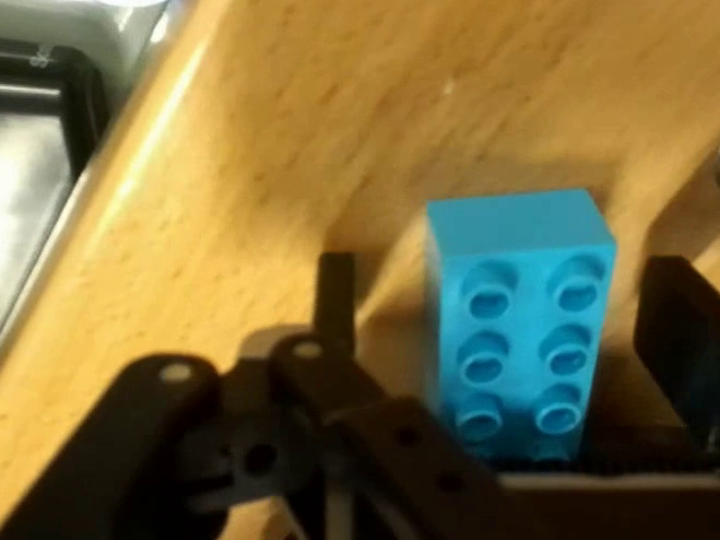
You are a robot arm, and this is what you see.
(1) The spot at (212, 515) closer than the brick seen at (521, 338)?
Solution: yes
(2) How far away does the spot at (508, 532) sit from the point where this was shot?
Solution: The spot at (508, 532) is at a depth of 0.076 metres.
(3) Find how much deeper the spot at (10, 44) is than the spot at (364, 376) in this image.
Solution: The spot at (10, 44) sits deeper in the scene than the spot at (364, 376), by 0.148 metres.
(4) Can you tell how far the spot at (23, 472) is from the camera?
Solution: As far as I can tell, the spot at (23, 472) is 0.194 metres from the camera.
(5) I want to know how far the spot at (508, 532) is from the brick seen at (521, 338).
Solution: The 3D distance between the spot at (508, 532) and the brick seen at (521, 338) comes to 0.078 metres.
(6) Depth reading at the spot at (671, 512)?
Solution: Measured from the camera, the spot at (671, 512) is 0.091 metres away.
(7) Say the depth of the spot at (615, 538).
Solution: The camera's distance to the spot at (615, 538) comes out to 0.087 metres.
